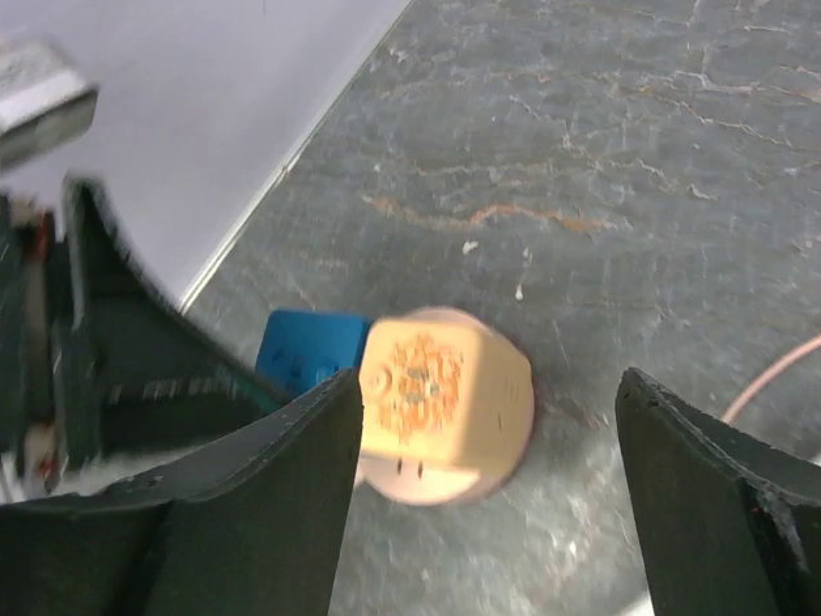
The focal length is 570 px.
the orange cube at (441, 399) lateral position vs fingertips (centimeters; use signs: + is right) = -1.9
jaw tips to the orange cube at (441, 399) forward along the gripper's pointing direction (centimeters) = 3.1
